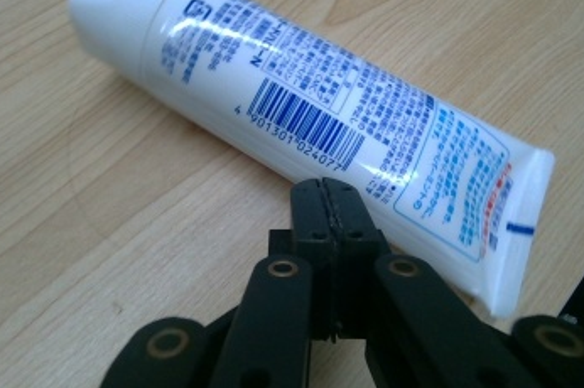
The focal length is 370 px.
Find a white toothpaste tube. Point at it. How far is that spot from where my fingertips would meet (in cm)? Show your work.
Where the fingertips would meet: pixel (313, 213), depth ≈ 11.4 cm
White toothpaste tube: pixel (324, 117), depth ≈ 10.3 cm
Ahead = object depth − fingertip depth = 10.3 − 11.4 = -1.1 cm
Right of the fingertips ≈ 0.2 cm
Down from the fingertips ≈ -2.8 cm
Distance = √(ahead² + right² + down²) = √((-1.1)² + 0.2² + (-2.8)²) = 3.0 cm
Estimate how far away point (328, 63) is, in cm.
10.6
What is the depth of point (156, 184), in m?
0.122
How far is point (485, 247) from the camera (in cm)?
10.8
